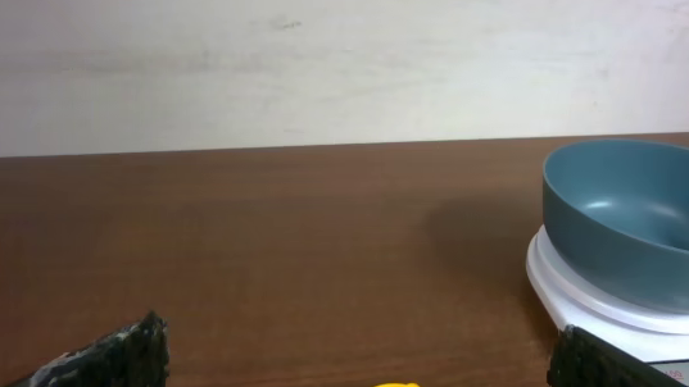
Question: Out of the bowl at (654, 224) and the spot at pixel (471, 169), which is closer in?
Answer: The bowl at (654, 224).

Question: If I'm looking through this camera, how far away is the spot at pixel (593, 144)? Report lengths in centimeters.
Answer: 35.0 cm.

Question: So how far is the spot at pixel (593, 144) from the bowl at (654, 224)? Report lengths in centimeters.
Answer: 8.7 cm.

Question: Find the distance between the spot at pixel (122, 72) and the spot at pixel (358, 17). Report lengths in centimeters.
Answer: 32.2 cm.

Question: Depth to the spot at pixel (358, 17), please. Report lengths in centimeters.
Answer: 54.2 cm.

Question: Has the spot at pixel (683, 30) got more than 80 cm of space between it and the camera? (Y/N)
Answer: N.

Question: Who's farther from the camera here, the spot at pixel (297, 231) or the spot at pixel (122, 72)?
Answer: The spot at pixel (122, 72).

